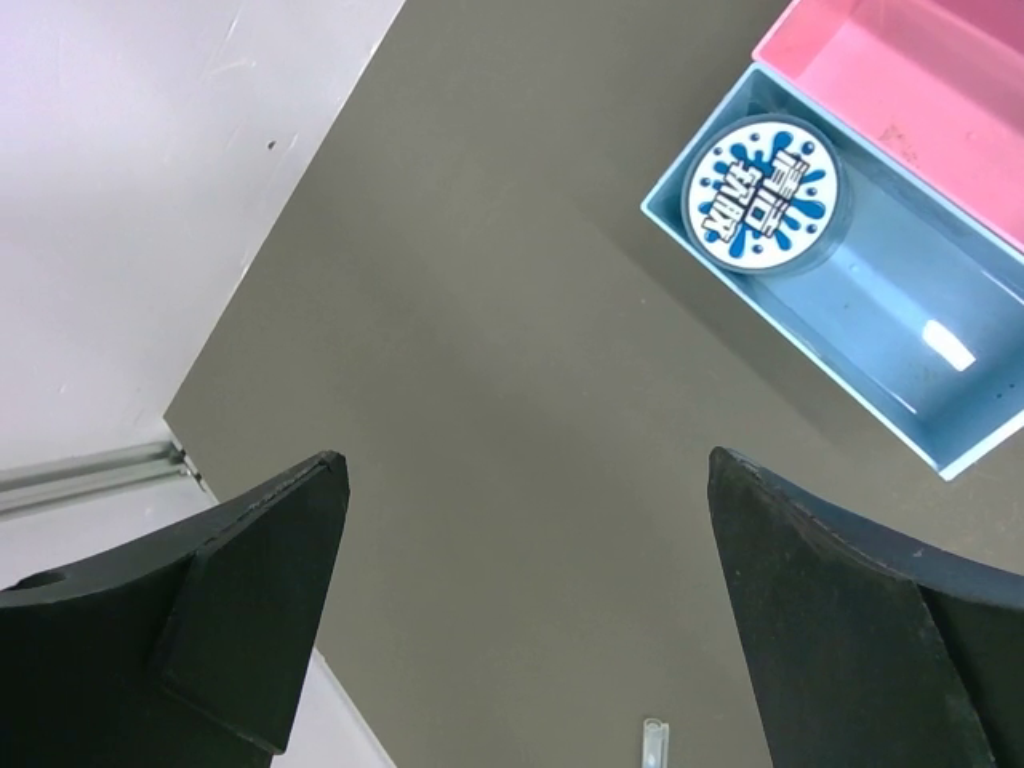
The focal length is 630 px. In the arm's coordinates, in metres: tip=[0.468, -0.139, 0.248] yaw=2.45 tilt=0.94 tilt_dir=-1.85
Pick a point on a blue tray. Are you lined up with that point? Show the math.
Blue tray: at (908, 316)
Going straight down, the gripper lands at: (724, 407)
Gap right in the image ≈ 0.086 m
Gap up in the image ≈ 0.047 m
Image right, in the arm's axes = (cos(yaw), sin(yaw)) = (cos(2.45), sin(2.45)) = (-0.770, 0.638)
Image up, in the arm's axes = (-sin(yaw), cos(yaw)) = (-0.638, -0.770)
Move = gap right * image right + gap up * image up = 0.086 * (-0.770, 0.638) + 0.047 * (-0.638, -0.770) = (-0.096, 0.019) m
Goal = tip + move = (0.468, -0.139) + (-0.096, 0.019) = (0.372, -0.120) m
Distance to move = sqrt((-0.096)^2 + 0.019^2) = 0.098 m
Lined up (within 0.02 m)? 0.098 >= 0.02, so no
